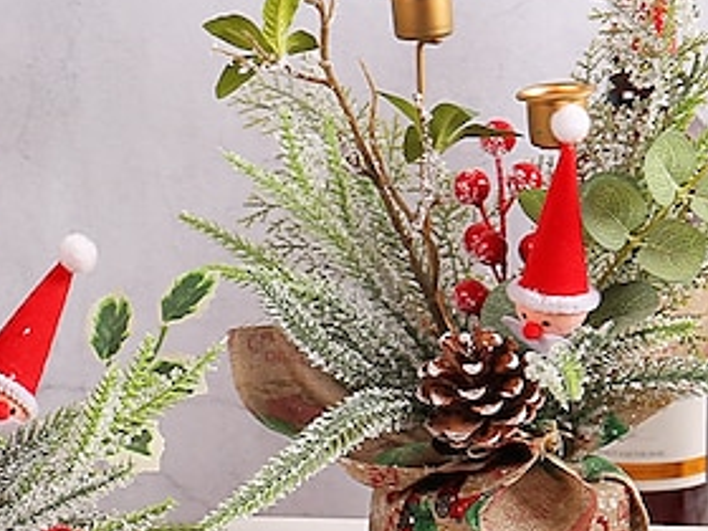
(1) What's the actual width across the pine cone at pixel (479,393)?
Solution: Maybe 4.9 centimetres.
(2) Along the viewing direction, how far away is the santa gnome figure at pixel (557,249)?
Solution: Its depth is about 128.1 centimetres.
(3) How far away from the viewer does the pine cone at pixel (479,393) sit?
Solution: 129.8 centimetres, roughly.
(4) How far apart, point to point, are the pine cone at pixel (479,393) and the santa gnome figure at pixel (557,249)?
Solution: About 6.5 centimetres, straight-line.
